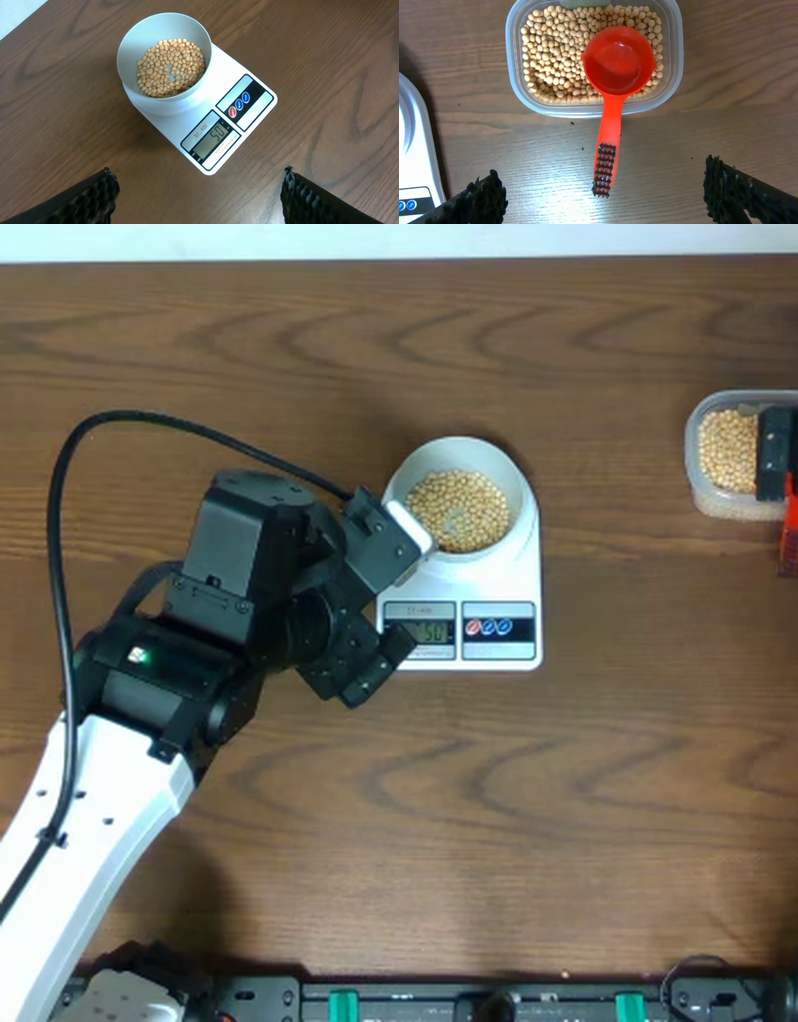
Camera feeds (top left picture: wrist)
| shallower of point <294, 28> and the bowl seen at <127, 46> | the bowl seen at <127, 46> |
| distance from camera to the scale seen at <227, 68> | 301 mm |
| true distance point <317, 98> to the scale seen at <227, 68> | 141 mm |
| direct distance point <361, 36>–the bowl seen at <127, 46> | 357 mm |
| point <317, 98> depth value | 299 mm |
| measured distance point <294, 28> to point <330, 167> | 223 mm |
